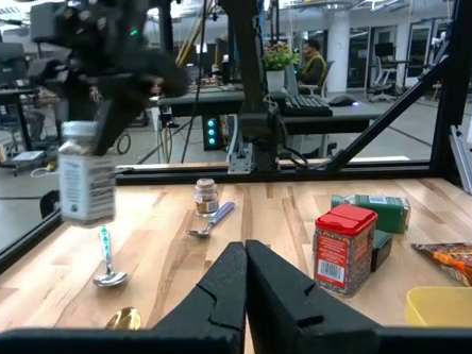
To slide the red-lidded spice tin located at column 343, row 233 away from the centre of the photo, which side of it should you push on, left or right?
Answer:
left
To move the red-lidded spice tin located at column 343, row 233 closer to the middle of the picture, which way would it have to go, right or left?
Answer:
left
